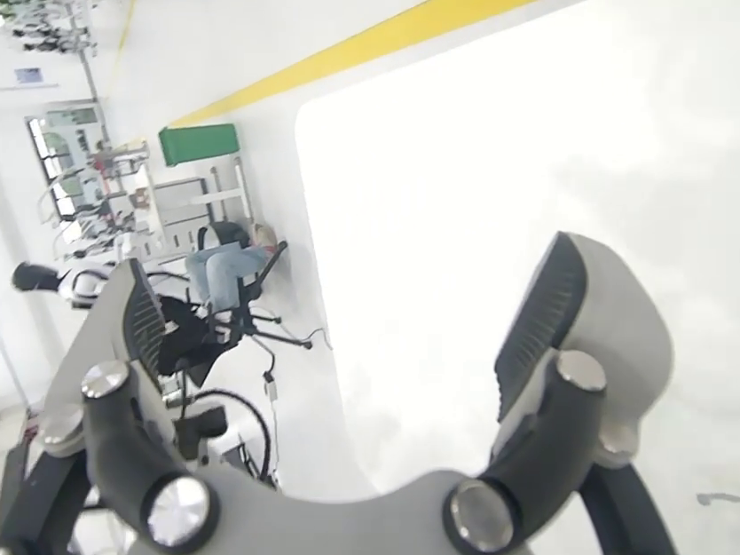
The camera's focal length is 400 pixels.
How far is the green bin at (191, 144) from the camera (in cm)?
255.3
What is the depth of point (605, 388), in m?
0.071
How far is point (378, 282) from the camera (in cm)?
46.2
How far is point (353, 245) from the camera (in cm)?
49.0
